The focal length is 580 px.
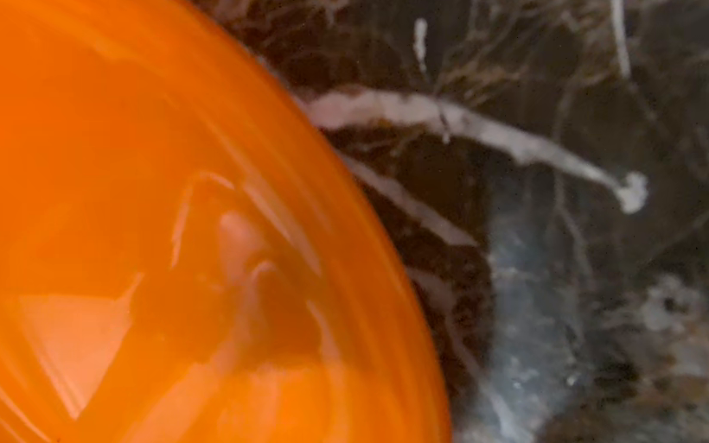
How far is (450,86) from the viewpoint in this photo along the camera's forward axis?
0.261ft

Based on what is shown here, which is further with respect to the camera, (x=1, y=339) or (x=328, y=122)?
(x=1, y=339)

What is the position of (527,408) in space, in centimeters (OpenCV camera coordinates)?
(2.8, 2.8, 9.8)

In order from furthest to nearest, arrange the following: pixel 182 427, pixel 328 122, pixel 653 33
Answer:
1. pixel 182 427
2. pixel 328 122
3. pixel 653 33

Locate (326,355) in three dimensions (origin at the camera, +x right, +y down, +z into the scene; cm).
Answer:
(-0.5, 2.1, 10.2)

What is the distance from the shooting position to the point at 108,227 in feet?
0.36

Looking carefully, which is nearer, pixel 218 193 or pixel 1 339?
pixel 218 193

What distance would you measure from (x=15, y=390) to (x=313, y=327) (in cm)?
8.4

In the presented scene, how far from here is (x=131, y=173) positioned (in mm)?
102

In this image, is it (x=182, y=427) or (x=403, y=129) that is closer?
(x=403, y=129)

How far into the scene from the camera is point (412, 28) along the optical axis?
0.08m

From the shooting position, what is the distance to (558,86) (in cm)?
7.4

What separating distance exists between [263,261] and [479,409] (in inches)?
1.72

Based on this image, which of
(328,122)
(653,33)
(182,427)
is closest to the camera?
(653,33)

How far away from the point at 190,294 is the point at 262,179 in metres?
0.03

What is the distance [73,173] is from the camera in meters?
0.11

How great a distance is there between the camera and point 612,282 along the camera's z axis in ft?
0.27

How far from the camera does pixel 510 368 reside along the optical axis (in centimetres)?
9.6

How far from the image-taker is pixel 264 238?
0.10 metres

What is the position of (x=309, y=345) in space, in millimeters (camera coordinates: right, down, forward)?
(-8, 20, 103)

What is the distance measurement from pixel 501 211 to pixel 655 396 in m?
0.04

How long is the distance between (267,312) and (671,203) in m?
0.07

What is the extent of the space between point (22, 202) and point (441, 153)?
0.08 m
